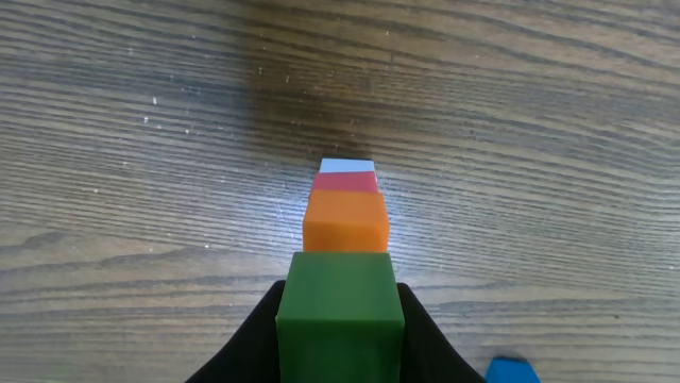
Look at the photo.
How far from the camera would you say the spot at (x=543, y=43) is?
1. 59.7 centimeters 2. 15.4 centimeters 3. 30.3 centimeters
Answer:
2
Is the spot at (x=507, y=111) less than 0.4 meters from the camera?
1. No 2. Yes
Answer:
2
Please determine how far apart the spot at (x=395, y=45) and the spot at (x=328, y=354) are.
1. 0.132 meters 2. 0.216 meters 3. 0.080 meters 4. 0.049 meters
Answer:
1
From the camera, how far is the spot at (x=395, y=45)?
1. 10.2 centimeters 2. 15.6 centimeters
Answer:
2
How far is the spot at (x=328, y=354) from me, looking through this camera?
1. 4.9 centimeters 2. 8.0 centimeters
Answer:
2
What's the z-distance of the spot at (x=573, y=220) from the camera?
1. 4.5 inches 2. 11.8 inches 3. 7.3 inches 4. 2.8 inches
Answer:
3
